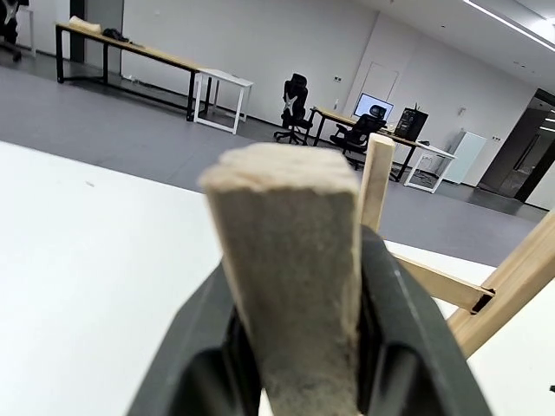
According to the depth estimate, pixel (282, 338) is 6 centimetres from the camera.
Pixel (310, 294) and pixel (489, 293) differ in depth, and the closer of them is pixel (310, 294).
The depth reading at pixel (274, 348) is 6 centimetres.
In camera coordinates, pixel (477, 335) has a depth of 18 centimetres.
